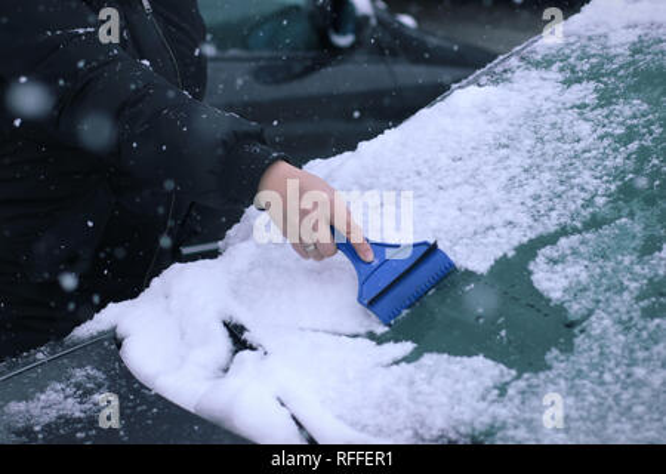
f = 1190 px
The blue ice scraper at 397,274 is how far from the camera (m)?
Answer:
Its depth is about 1.38 metres.
